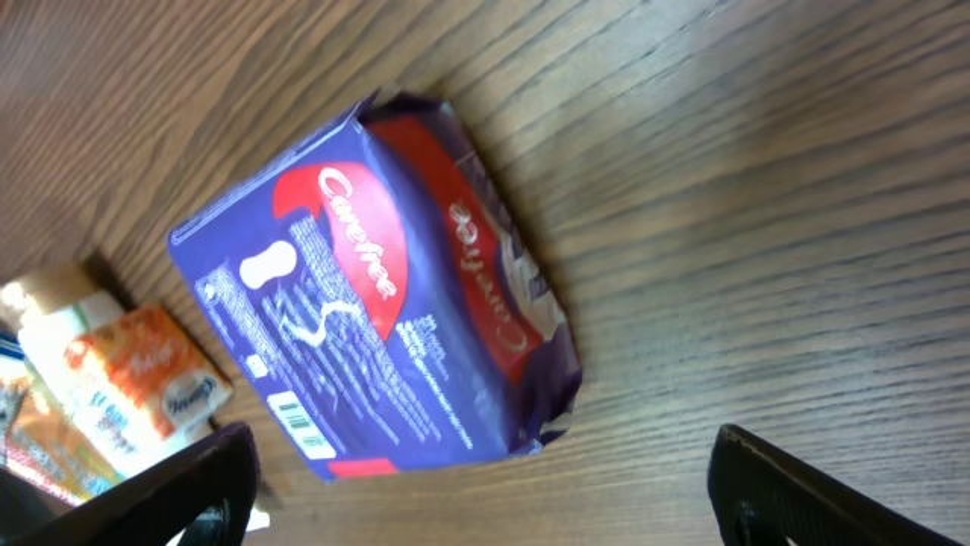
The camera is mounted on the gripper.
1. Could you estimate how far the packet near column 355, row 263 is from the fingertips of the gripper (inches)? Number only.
2.5
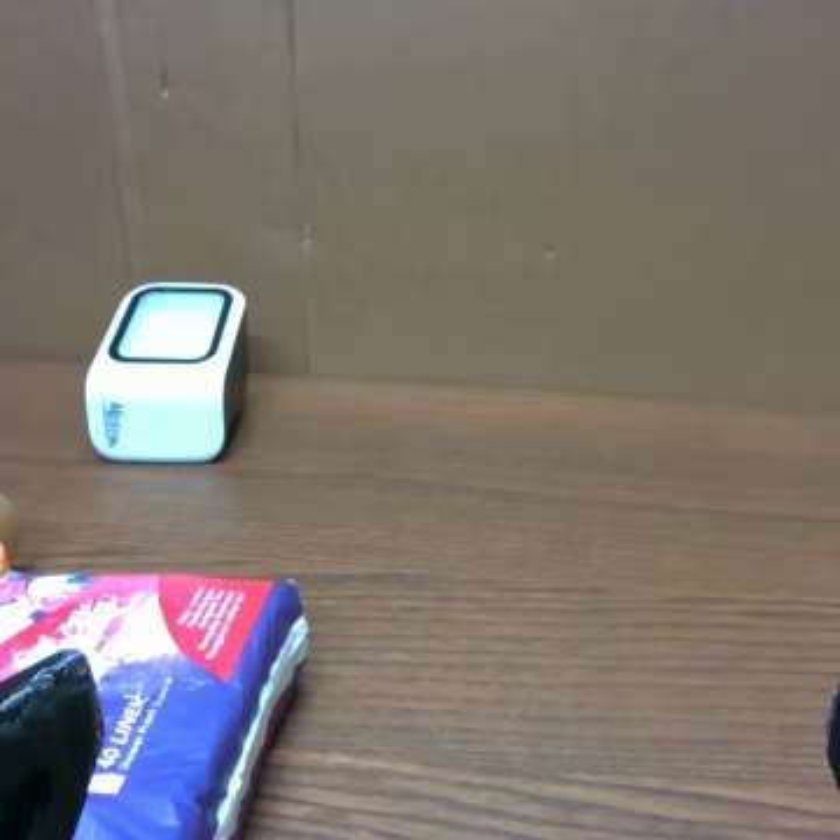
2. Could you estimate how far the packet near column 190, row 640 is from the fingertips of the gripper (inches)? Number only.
8.3
